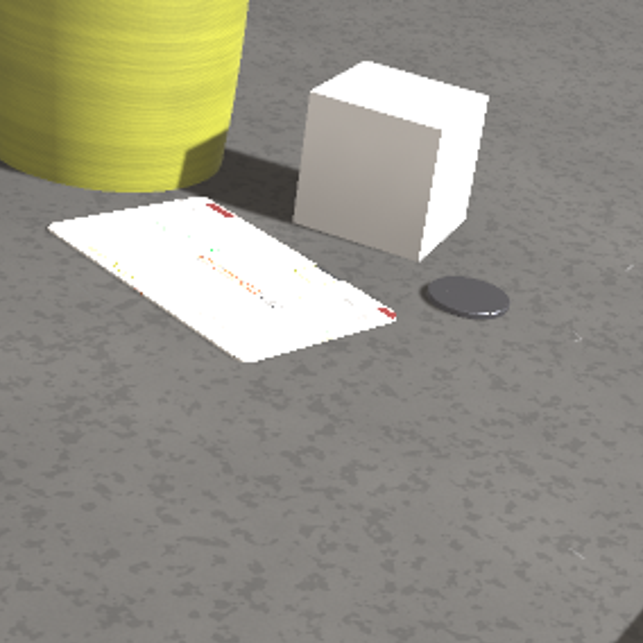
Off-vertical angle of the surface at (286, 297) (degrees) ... 90 deg
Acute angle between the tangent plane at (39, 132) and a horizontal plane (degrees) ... 86 deg
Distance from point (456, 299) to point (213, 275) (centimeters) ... 6.6cm
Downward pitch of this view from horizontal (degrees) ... 26 deg
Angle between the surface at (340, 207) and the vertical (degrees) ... 0 deg
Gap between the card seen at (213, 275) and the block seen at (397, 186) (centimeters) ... 1.4cm
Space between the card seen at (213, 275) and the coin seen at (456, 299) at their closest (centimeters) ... 1.4cm
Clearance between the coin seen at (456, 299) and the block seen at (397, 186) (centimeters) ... 1.4cm
